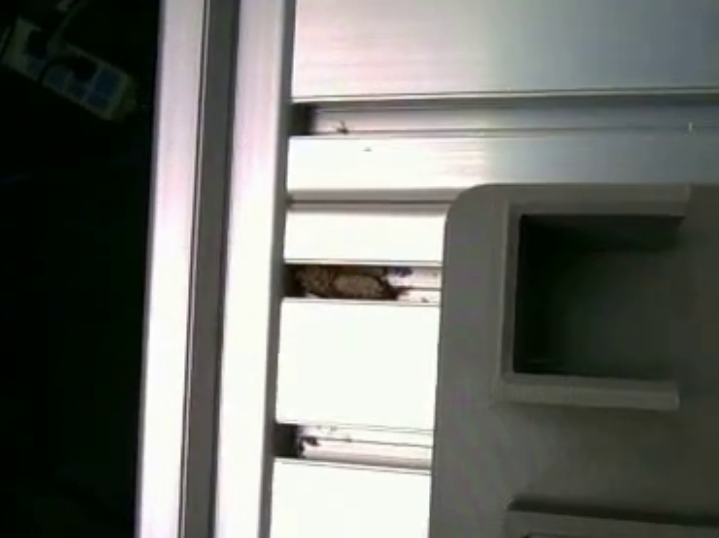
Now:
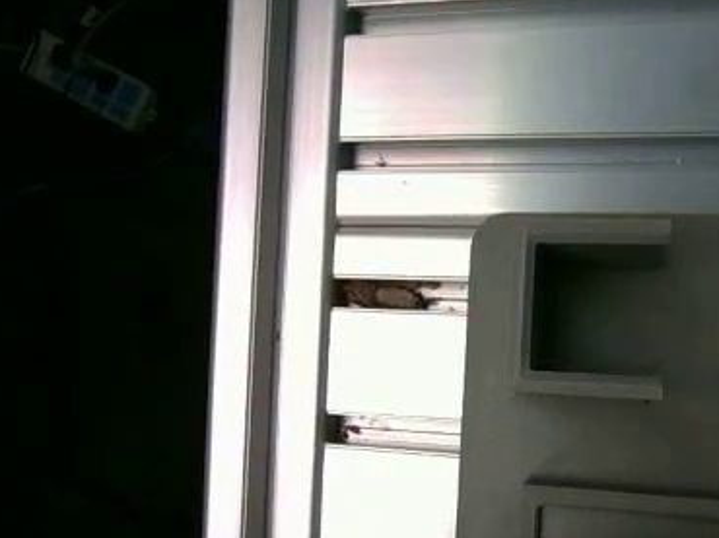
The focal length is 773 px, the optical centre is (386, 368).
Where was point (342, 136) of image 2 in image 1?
[295, 96]
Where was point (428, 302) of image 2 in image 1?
[397, 291]
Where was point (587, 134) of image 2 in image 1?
[584, 92]
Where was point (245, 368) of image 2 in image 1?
[182, 368]
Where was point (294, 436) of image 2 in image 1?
[239, 447]
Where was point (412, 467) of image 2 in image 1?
[378, 485]
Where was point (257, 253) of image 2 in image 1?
[196, 233]
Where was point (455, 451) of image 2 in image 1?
[426, 468]
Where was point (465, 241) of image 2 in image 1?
[438, 219]
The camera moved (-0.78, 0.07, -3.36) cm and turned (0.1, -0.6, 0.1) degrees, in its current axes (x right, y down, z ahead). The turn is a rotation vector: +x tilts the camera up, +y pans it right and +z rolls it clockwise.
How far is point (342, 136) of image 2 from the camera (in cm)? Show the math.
In image 1: (295, 96)
Lens distortion: small
With the camera's turn undone = (295, 96) rotated by (-0.1, 0.6, -0.1) degrees = (303, 98)
Parallax in x = 303 − 342 = -39 px
Pixels from centre = 303 − 386 = -83 px
Depth = (focal length × move right − pixels from centre × move ahead) / parallax = (773 × (-0.78) − (-83) × (-3.36)) / (-39) = (-602.94 − 278.88) / (-39) = -881.82 / (-39) = 22.6 cm
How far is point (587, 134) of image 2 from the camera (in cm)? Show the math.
In image 1: (584, 92)
Lens distortion: small
With the camera's turn undone = (584, 92) rotated by (-0.1, 0.6, -0.1) degrees = (592, 92)
Parallax in y = 92 − 134 = -42 px
Pixels from centre = 92 − 368 = -276 px
Depth = (focal length × move down − pixels from centre × move ahead) / parallax = (773 × 0.07 − (-276) × (-3.36)) / (-42) = (54.11 − 927.36) / (-42) = -873.25 / (-42) = 20.8 cm
